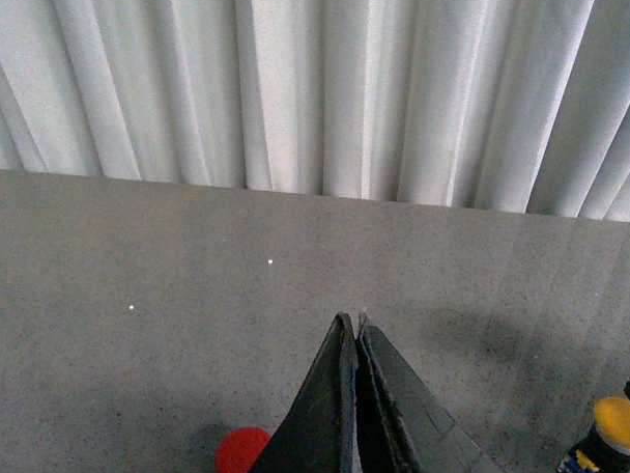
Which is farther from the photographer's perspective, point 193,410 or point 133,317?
point 133,317

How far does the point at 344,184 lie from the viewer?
2.230ft

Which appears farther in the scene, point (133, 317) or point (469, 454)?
point (133, 317)

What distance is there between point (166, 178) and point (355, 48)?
0.388 meters

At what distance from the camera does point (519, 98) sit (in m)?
0.574

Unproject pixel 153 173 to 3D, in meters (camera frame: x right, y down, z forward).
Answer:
(-0.278, -0.108, 0.711)

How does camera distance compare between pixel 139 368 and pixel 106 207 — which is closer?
pixel 139 368

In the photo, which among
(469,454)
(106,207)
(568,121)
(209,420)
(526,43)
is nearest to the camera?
(469,454)

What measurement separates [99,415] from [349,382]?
34.8 cm

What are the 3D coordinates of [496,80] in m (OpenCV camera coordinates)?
(0.261, -0.224, 0.591)

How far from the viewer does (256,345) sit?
1.359ft

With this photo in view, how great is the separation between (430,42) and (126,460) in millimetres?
578

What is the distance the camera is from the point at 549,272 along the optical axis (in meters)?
0.534

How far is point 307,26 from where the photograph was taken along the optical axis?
0.577 meters

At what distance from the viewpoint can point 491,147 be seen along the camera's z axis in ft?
2.095

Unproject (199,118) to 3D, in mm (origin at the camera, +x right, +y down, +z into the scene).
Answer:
(-179, -183, 642)

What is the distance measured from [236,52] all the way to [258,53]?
0.048 meters

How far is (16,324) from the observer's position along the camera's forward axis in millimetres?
434

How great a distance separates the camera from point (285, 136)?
0.653 m

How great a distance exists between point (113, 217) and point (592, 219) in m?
0.762

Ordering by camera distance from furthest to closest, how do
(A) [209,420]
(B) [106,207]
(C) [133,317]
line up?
1. (B) [106,207]
2. (C) [133,317]
3. (A) [209,420]

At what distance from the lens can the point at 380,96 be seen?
0.620 metres

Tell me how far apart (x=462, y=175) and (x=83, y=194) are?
64.2 centimetres
